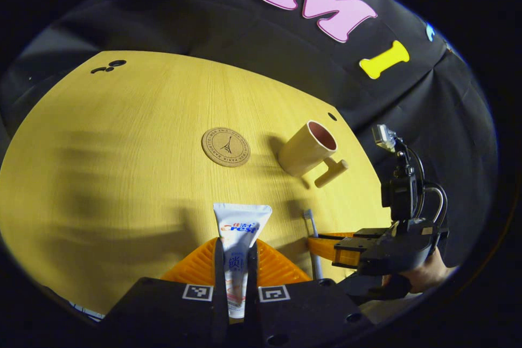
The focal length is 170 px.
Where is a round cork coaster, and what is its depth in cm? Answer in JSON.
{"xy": [223, 143], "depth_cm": 31.8}
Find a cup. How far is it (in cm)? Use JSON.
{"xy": [307, 150], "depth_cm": 28.0}
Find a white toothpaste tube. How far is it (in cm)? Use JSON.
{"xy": [242, 218], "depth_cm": 12.0}
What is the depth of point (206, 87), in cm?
40.0
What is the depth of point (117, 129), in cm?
23.9
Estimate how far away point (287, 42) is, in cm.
41.2
